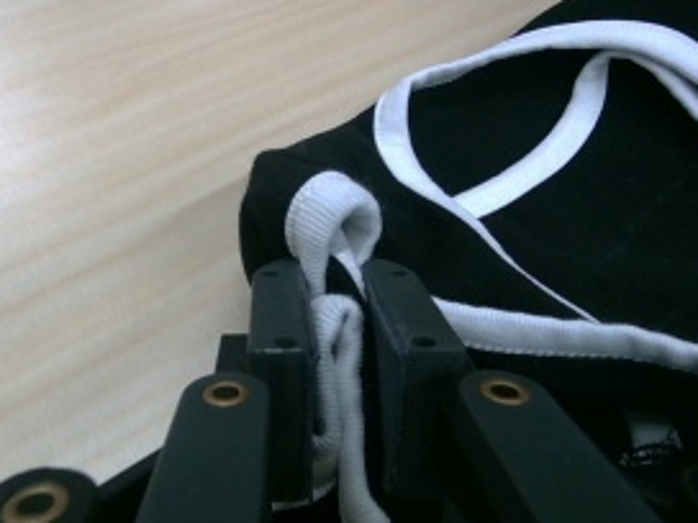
The estimated depth of the surface at (622, 355) from the camera is 125 mm.
From the surface at (532, 142) to the surface at (511, 239) it is 42 mm.
The surface at (511, 239) has a depth from the camera of 178 mm.
Between the surface at (393, 73) and the surface at (186, 521), the one that lies farther from the camera is the surface at (393, 73).
The surface at (124, 80) is at a depth of 197 mm.
